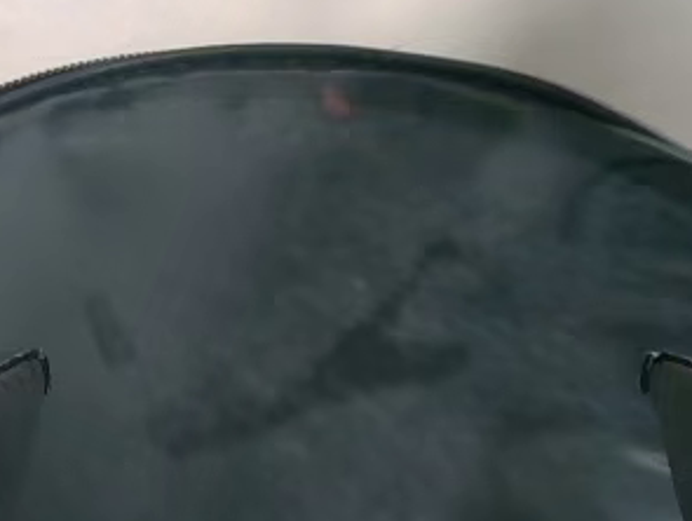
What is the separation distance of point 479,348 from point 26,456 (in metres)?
0.072

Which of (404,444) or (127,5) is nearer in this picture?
(404,444)

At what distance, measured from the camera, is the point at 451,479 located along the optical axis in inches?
4.89

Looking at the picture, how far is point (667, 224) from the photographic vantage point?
0.507 feet

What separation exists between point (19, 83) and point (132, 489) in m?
0.084

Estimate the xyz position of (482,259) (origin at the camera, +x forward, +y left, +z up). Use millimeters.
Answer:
(152, -22, 0)

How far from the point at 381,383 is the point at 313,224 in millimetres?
33

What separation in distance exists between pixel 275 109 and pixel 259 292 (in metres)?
0.040

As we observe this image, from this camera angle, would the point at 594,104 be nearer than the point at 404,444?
No

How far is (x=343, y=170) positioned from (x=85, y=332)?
5.4cm

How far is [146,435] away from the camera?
12.5 cm

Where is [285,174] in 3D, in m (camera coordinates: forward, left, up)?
(0.163, 0.011, 0.015)

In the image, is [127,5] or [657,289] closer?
[657,289]

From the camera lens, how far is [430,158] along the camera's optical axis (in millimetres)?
166

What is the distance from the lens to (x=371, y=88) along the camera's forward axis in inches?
6.87

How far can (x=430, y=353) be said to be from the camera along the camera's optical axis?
140 mm

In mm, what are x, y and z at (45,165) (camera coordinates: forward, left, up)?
(158, 52, 16)

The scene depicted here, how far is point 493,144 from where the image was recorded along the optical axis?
0.551 feet

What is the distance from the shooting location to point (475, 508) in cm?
12.1

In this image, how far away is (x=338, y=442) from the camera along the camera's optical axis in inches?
5.04
